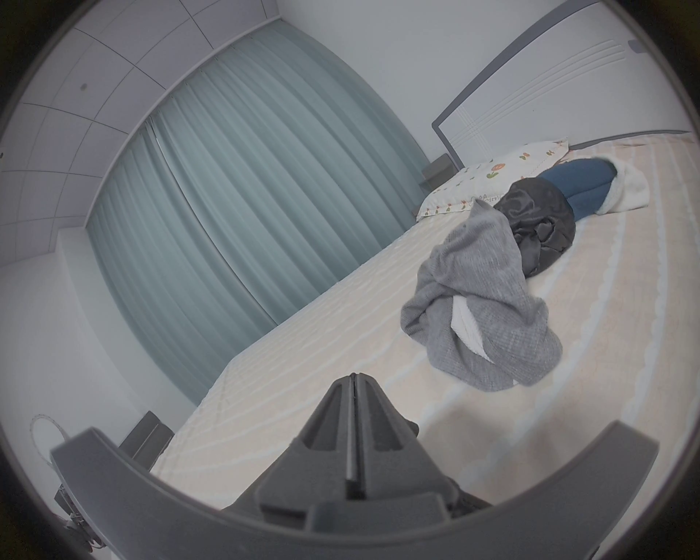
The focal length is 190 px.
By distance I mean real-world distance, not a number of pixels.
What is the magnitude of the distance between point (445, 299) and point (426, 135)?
1.438 m

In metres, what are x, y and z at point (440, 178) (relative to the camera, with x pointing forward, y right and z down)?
(1.135, 0.623, -0.705)

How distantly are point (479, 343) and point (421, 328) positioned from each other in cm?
10.9

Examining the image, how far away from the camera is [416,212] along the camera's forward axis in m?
1.331

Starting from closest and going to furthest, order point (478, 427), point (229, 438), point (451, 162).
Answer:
point (478, 427) < point (229, 438) < point (451, 162)

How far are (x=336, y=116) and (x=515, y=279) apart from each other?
1.622 meters

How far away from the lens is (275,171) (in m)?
1.180

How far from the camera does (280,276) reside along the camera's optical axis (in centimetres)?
133.4

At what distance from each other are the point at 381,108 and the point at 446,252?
5.430 ft

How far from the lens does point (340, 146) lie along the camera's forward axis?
3.936ft

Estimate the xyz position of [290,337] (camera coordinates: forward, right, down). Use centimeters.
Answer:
(73.9, -24.3, 23.0)

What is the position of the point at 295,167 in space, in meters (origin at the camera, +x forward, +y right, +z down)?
(1.193, -0.386, -0.799)

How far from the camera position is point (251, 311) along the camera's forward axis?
137.4 centimetres

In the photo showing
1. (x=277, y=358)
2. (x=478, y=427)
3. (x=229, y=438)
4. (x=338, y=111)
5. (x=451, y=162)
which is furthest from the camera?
(x=338, y=111)

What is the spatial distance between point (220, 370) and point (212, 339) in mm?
353

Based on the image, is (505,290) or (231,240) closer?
(505,290)

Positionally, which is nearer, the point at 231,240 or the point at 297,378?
the point at 297,378

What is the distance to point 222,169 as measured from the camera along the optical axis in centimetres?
111.3

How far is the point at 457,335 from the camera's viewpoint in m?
0.193

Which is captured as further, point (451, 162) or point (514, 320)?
point (451, 162)

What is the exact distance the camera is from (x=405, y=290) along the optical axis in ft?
1.441

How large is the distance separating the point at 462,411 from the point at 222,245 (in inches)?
62.91

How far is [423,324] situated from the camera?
261 millimetres
